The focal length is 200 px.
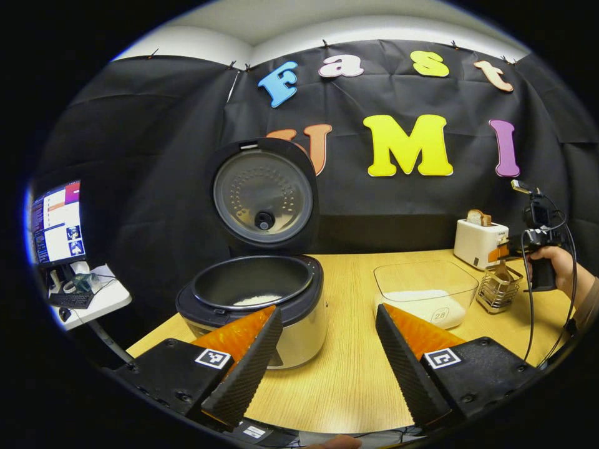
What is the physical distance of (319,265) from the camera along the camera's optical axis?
31.9cm

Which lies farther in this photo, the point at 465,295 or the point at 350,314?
the point at 350,314

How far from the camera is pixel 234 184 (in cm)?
34.6

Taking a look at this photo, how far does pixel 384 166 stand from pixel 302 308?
661 mm

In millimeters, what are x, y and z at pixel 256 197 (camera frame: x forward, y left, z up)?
(359, 80, 56)

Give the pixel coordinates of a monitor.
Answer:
(57, 221)

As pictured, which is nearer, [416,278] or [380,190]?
[416,278]

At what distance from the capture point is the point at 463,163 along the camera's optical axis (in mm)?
511

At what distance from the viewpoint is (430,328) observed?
0.08 metres

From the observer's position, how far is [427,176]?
0.60 meters

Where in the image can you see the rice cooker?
(254, 299)

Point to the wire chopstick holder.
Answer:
(499, 293)

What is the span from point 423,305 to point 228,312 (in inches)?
10.11

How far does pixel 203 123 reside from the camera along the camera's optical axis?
82.7 cm

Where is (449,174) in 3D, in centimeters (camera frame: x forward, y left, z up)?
(55.1, -53.9, 21.7)

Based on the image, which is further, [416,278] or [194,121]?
[194,121]

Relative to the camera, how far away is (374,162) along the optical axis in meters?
0.68

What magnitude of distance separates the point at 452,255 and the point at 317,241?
0.55 metres

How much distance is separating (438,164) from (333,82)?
0.63 m

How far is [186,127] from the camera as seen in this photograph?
30.23 inches
